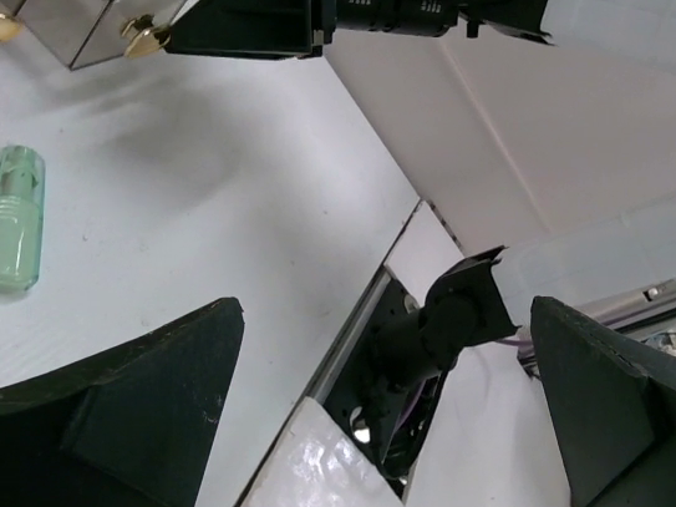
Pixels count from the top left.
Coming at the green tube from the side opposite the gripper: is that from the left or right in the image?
left
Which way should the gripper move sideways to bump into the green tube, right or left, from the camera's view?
left
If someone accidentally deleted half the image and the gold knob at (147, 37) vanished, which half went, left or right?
left
